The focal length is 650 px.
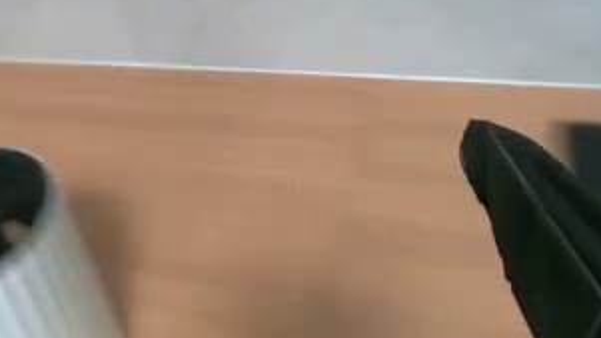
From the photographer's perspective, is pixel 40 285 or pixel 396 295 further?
pixel 396 295

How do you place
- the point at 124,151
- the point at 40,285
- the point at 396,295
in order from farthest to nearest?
the point at 124,151 > the point at 396,295 > the point at 40,285

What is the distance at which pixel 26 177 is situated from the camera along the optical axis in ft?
1.321

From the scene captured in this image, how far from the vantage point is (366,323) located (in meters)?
0.550

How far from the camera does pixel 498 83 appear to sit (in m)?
0.814

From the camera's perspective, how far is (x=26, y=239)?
0.391 m

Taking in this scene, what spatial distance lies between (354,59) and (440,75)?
10.3cm

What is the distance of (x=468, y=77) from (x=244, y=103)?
0.267 meters

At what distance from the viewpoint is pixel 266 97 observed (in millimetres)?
799

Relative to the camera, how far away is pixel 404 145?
0.727 metres

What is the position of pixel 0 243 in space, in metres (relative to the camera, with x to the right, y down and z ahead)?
(-0.185, 0.046, 0.379)

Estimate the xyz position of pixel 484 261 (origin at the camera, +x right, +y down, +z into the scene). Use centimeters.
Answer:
(15.1, 7.8, 60.1)

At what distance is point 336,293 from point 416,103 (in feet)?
0.970

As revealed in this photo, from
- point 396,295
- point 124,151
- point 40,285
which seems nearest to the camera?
point 40,285

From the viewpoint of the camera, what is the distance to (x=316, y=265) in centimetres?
59.6

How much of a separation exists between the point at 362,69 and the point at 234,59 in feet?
0.545

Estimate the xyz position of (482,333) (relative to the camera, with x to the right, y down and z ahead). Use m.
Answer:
(0.135, 0.125, 0.543)

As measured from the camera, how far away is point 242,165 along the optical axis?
70.4 cm

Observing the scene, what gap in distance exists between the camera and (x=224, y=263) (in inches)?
23.51

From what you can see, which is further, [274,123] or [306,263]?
[274,123]

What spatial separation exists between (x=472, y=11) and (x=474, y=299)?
0.354m

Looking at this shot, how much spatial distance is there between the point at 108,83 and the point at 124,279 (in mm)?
352

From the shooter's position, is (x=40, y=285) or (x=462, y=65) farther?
(x=462, y=65)
